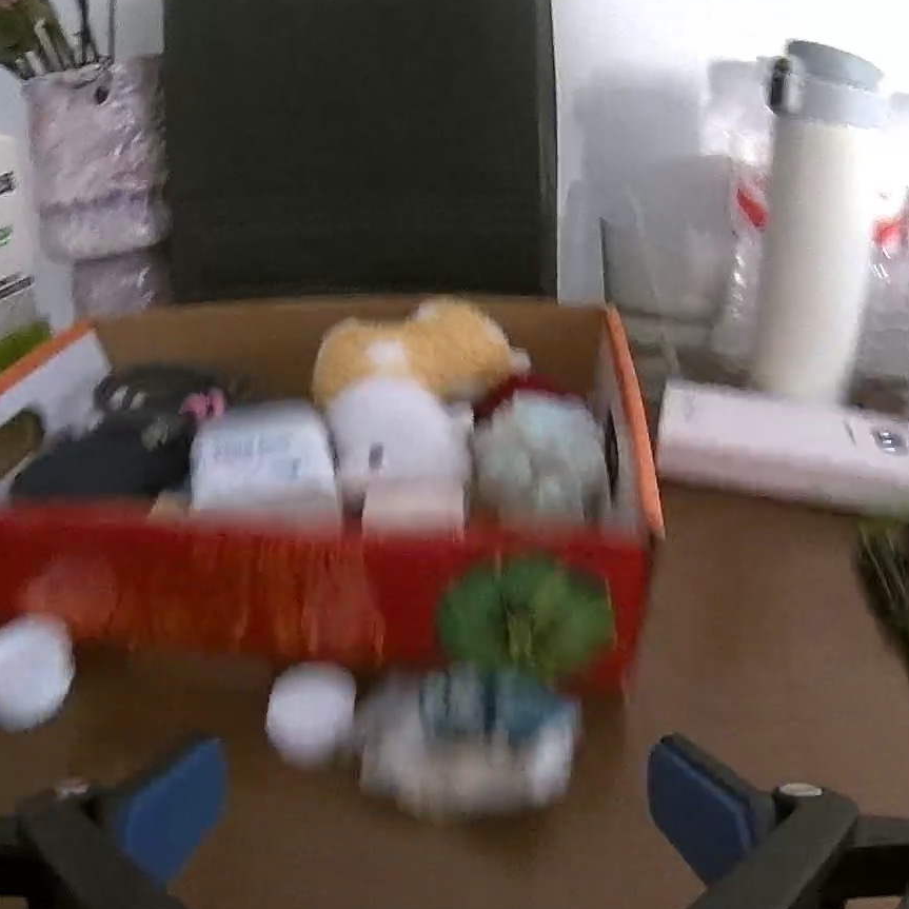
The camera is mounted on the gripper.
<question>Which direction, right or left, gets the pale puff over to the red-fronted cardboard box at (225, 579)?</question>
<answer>left</answer>
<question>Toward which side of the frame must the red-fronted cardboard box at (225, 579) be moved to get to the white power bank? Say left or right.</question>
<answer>right</answer>
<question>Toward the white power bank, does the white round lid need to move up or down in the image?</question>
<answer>up</answer>
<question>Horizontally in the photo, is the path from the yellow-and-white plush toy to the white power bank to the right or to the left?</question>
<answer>right</answer>
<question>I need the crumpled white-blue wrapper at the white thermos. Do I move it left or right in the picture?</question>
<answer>right</answer>
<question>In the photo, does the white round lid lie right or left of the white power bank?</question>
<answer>left</answer>
